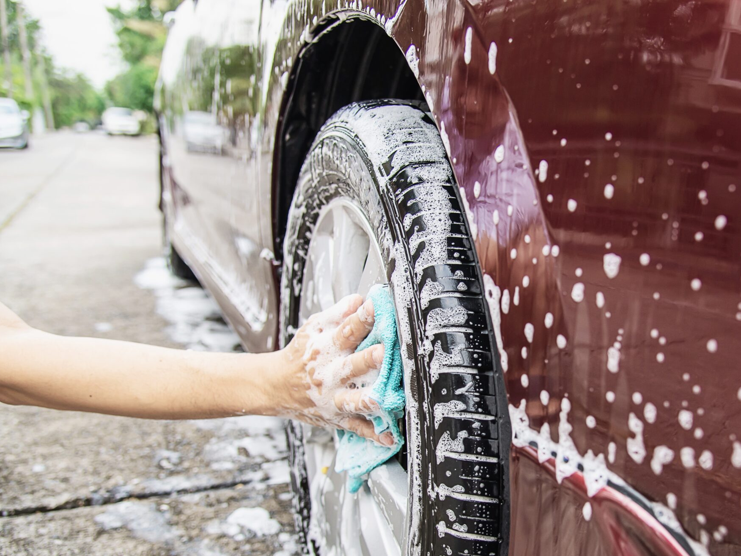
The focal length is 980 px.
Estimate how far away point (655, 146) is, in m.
0.600
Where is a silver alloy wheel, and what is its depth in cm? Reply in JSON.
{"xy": [383, 496], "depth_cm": 91.8}
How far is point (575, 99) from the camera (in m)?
0.644
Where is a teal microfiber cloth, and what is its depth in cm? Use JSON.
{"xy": [385, 396], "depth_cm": 84.6}
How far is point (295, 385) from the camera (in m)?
0.921
